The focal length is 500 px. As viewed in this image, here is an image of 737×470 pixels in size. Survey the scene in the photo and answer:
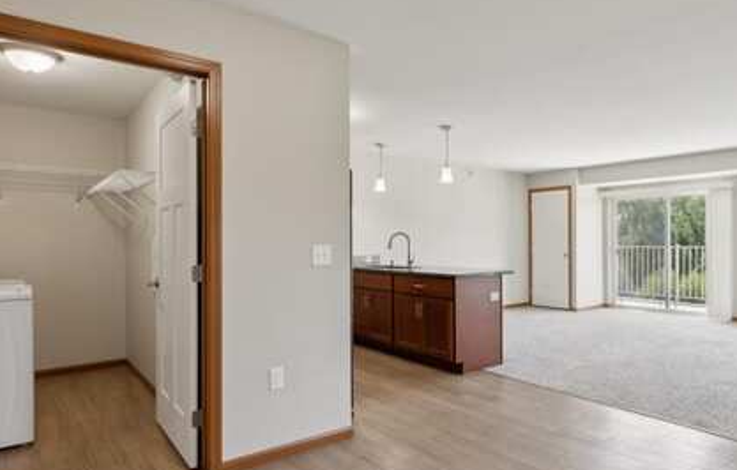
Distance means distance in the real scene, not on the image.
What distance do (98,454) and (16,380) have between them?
2.27ft

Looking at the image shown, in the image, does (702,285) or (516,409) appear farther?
(702,285)

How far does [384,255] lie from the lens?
715 centimetres

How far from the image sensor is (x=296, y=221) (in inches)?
116

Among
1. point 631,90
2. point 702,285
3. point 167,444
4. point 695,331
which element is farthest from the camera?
point 702,285

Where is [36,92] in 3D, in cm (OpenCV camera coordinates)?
(-257, -112, 434)

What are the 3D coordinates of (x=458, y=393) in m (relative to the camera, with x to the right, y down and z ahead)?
(0.74, 1.26, 3.92)

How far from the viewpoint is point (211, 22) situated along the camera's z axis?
2718mm

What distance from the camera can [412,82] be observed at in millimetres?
3976

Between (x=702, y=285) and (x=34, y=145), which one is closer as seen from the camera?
(x=34, y=145)

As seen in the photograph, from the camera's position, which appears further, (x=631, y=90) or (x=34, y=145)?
(x=34, y=145)

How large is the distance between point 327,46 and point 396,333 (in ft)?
10.1

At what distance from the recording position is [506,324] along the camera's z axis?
693 cm

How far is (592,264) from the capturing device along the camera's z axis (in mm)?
8356

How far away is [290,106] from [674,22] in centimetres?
223

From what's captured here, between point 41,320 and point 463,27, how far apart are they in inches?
172

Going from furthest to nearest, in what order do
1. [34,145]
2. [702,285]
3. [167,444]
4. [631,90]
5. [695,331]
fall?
[702,285] → [695,331] → [34,145] → [631,90] → [167,444]

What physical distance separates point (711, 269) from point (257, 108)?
7084 millimetres

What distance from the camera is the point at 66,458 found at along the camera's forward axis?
10.0 ft

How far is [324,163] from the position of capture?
9.98 ft

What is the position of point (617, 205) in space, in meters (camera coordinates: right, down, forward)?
(4.50, -0.53, 8.49)

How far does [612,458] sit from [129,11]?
3.35m

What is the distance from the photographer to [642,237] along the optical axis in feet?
26.7
